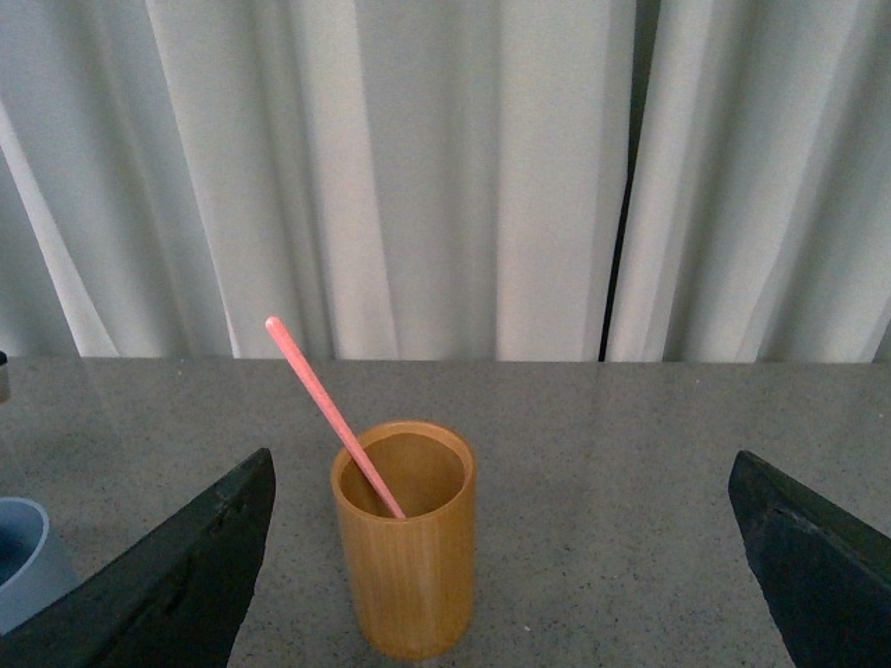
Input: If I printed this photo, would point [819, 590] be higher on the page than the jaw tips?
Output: no
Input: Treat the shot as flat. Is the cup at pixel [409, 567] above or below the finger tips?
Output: below
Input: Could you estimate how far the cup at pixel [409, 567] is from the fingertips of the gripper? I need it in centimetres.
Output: 21.6 centimetres
